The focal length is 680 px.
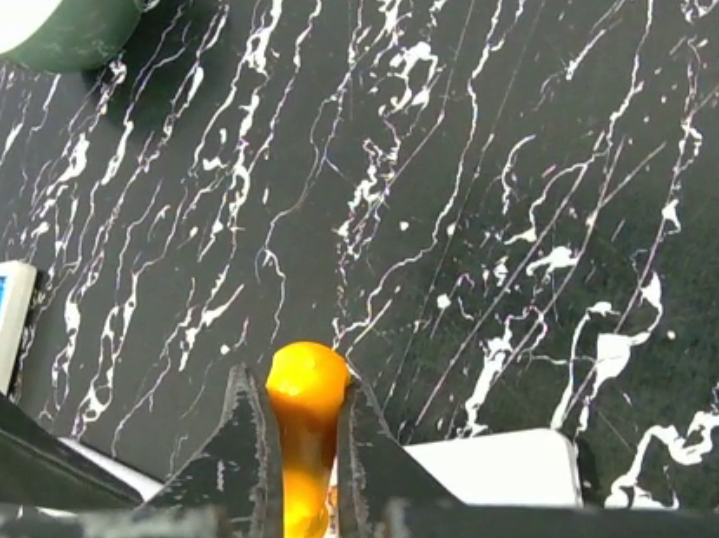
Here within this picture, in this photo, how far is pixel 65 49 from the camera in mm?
523

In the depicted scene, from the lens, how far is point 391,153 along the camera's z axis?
1.210 ft

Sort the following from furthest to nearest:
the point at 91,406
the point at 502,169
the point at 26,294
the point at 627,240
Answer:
the point at 26,294 → the point at 91,406 → the point at 502,169 → the point at 627,240

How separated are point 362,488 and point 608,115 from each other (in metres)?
0.27

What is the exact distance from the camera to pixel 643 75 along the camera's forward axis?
308 millimetres

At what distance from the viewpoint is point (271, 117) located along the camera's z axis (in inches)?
16.97

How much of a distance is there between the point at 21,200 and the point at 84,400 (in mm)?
224

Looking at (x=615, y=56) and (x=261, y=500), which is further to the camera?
(x=615, y=56)

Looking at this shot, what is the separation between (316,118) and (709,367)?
0.25m

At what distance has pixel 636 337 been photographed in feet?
0.89

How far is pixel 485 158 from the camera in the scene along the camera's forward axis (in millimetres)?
337

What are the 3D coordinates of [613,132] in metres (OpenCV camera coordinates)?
(0.111, -0.059, 0.306)

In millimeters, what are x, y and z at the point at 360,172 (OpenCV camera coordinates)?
(0, -52, 377)

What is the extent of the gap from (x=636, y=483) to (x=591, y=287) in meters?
0.08

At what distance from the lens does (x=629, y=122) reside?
0.30 m

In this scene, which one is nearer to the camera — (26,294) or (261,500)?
(261,500)

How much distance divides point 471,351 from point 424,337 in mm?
25

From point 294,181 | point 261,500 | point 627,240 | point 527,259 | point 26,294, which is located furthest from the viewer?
point 26,294

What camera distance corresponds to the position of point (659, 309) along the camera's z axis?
0.27 m

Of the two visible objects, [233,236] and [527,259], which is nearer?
[527,259]

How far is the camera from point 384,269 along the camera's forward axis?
0.35m

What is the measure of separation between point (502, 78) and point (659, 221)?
11.2cm

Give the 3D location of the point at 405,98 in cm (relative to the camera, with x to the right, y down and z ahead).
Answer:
(2.5, -9.3, 37.7)
